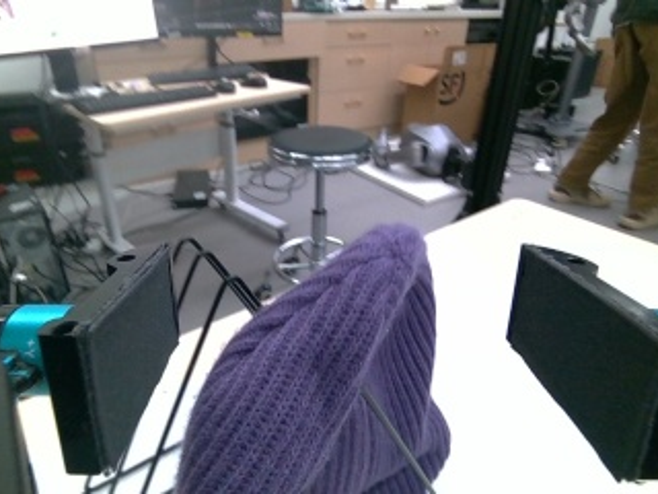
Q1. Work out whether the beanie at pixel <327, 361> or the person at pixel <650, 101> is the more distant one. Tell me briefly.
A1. the person

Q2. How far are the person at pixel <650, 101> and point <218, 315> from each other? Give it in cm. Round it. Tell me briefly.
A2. Looks like 194 cm.

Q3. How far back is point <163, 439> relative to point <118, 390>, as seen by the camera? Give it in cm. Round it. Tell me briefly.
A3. 26 cm more distance.

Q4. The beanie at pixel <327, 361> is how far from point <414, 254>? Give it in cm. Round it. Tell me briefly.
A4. Around 6 cm.

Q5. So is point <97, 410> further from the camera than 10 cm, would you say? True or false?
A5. false

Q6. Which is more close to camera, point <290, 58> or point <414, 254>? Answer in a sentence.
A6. Point <414, 254> is the nearer one.

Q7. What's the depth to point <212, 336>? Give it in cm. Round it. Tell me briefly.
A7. Looks like 47 cm.

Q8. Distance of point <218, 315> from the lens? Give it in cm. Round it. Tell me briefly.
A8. Close to 153 cm.

